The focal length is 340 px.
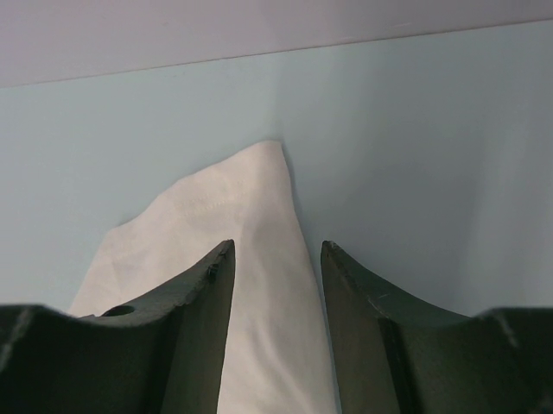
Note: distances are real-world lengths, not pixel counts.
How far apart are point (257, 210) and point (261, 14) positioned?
8.8 cm

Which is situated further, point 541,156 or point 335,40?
point 335,40

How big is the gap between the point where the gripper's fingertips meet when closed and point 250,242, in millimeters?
20

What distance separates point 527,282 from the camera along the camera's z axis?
0.116 metres

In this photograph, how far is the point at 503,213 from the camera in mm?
121

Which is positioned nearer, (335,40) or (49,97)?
(335,40)

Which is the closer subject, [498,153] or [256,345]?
[498,153]

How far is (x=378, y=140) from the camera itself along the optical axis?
144mm

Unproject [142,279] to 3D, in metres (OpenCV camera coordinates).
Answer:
(-0.082, 0.041, 0.198)

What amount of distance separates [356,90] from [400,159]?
0.123 ft

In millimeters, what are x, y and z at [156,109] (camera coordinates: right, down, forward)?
(-79, -64, 215)

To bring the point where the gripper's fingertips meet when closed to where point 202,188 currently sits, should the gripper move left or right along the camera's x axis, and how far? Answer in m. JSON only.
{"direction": "left", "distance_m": 0.039}

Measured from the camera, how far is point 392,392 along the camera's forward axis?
0.062m

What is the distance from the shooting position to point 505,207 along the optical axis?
0.120 meters

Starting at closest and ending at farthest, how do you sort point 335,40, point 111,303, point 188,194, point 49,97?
point 335,40, point 188,194, point 111,303, point 49,97

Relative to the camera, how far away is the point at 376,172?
0.472 ft

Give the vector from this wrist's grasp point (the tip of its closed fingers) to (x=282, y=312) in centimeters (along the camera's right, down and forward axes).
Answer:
(0.2, 3.1, 0.7)

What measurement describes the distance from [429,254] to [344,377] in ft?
0.198

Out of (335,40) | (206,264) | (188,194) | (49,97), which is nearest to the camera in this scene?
(206,264)

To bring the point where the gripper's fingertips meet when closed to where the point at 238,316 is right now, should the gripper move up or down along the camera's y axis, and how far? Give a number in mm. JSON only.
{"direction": "down", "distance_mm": 36}

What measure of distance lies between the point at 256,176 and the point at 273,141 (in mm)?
19

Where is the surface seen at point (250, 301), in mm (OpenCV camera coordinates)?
(-15, 45, 164)

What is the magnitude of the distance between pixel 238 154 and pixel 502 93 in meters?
0.113

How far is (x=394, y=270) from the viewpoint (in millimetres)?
137

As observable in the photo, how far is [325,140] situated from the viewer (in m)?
0.156

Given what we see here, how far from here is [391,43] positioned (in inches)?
5.69

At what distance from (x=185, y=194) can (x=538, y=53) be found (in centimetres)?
16.4
